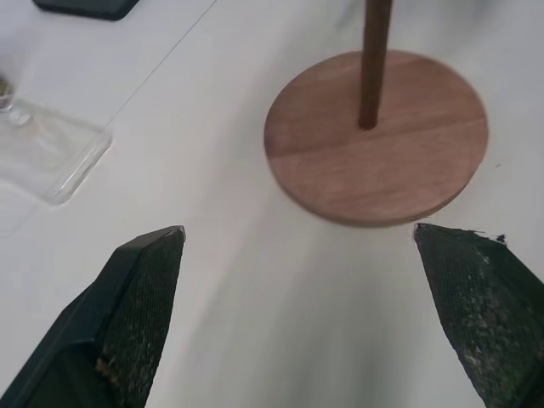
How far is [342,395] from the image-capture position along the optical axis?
164 mm

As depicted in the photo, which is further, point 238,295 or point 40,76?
point 40,76

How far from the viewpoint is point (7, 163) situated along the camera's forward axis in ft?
1.01

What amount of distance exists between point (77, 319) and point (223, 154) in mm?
201

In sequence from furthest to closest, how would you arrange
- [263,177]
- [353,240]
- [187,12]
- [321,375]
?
[187,12], [263,177], [353,240], [321,375]

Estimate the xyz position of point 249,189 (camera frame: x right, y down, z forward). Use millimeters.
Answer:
(-16, -11, 232)

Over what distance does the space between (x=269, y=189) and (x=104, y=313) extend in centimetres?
17.3

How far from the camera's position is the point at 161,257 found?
0.275ft

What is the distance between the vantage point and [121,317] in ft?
0.21

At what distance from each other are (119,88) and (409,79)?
262mm

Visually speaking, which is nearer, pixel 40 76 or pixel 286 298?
pixel 286 298

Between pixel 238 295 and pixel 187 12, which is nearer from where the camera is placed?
pixel 238 295

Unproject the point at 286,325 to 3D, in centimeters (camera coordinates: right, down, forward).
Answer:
(0.8, 6.7, 18.5)

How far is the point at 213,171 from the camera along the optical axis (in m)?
0.25

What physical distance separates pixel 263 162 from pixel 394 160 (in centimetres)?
8.8

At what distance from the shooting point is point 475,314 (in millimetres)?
73

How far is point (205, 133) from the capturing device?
267mm

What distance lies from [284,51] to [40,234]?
250mm

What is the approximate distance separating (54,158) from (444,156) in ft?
1.03

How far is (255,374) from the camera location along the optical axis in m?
0.18

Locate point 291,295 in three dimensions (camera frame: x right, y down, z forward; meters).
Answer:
(0.011, 0.052, 0.193)

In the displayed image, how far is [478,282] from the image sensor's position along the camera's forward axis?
0.07 metres

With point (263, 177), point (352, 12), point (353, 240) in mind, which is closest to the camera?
point (353, 240)
